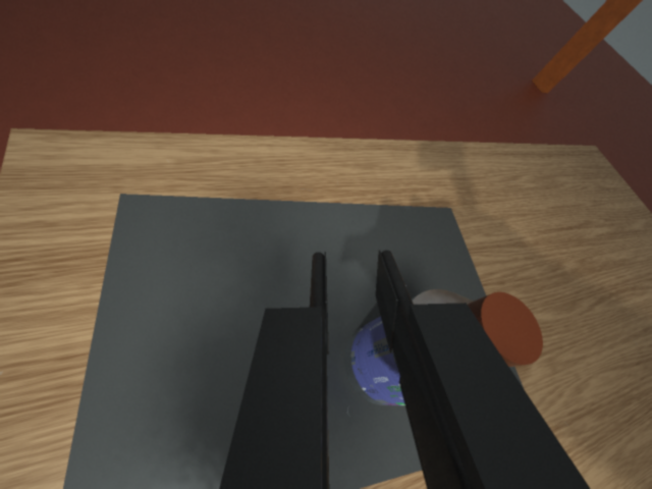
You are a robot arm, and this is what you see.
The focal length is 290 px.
- Which sits in front relative to the camera, the point at (528, 255) or the point at (145, 297)?
- The point at (145, 297)
- Which sits in front relative to the camera, the point at (380, 16) or the point at (178, 418)?
- The point at (178, 418)
- Which sits in front relative to the camera, the point at (178, 375) or the point at (398, 57)?
- The point at (178, 375)
- Next, the distance between the point at (528, 255) and the point at (380, 16).
- Approx. 236.5 cm
- What distance separates the point at (414, 242) from the camera?
- Approx. 29.6 cm
